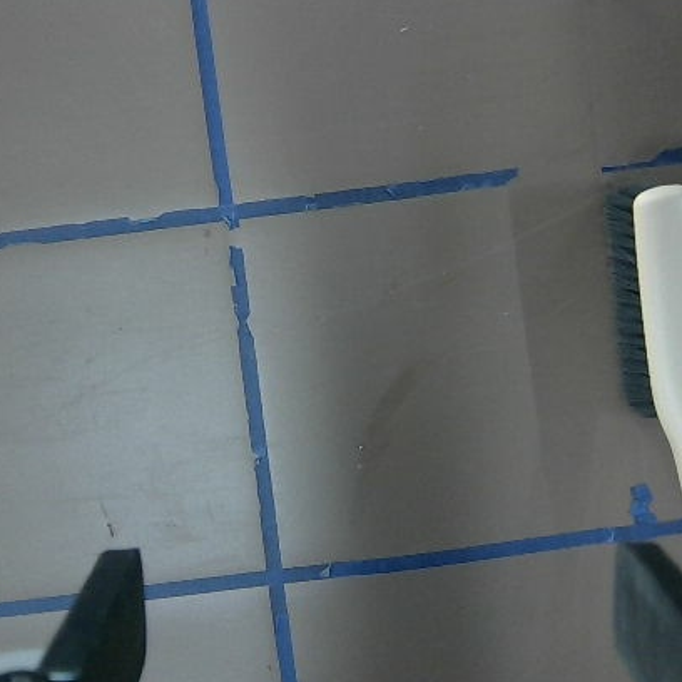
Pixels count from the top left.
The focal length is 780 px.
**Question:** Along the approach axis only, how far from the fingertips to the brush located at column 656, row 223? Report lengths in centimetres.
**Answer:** 28.9cm

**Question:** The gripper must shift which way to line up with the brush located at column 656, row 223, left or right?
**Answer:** right

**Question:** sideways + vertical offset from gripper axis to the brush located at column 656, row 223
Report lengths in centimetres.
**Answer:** 17.9cm right / 6.2cm up

